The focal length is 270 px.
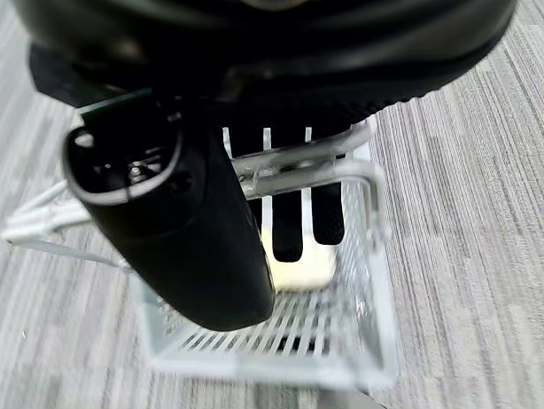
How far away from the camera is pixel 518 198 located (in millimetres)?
639

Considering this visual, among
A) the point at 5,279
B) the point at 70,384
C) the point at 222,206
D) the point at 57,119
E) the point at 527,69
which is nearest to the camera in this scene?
the point at 222,206

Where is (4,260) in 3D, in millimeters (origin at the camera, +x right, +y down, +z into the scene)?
(-726, 152, 703)

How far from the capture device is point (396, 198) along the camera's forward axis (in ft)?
2.188

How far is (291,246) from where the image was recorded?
12.5 centimetres

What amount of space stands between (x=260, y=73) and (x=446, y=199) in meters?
0.737

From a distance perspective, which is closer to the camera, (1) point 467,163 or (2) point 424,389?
(2) point 424,389

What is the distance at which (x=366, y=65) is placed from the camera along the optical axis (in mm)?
53

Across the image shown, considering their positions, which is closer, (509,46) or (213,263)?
(213,263)

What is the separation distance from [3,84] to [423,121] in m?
1.485

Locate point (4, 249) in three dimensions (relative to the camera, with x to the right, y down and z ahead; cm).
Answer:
(-73.9, 12.5, 71.6)

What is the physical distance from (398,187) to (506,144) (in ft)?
1.014

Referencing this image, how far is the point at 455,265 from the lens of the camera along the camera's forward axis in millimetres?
590

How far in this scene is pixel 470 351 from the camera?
52.3 centimetres

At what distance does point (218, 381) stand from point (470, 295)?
0.555 meters

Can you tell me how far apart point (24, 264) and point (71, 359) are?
0.984 feet

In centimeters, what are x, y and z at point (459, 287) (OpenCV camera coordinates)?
(40.0, 17.7, 57.3)

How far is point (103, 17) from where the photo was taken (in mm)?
39

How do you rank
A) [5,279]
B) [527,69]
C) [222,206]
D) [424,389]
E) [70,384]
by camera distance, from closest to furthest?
[222,206] → [424,389] → [70,384] → [5,279] → [527,69]

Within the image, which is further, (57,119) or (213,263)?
(57,119)

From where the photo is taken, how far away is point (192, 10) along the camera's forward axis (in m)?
0.042

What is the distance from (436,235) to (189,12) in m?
0.706

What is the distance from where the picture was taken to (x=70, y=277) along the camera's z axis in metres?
0.665
